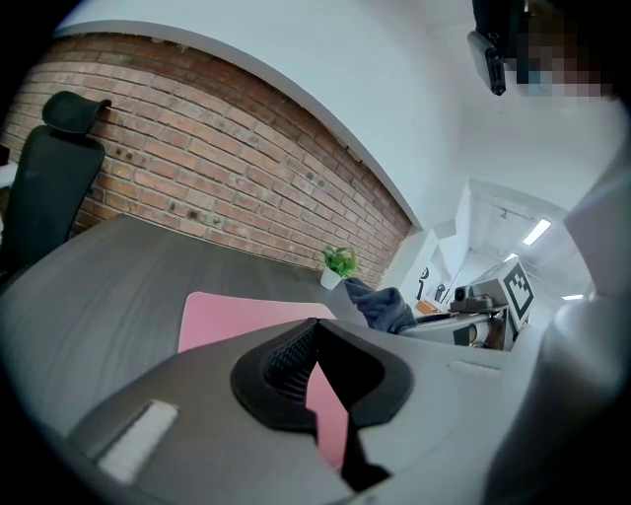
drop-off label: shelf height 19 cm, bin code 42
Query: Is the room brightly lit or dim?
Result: Brightly lit
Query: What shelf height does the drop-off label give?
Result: 19 cm
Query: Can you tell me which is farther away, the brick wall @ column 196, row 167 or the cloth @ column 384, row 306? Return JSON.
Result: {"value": "brick wall"}
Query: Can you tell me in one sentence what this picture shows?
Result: A wide-angle view from a gripper over a grey table with a pink mat, a small potted plant and a dark cloth, with a brick wall and a black office chair behind.
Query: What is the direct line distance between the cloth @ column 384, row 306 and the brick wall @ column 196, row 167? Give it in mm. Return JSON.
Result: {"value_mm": 689}
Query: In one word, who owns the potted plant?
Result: Unknown
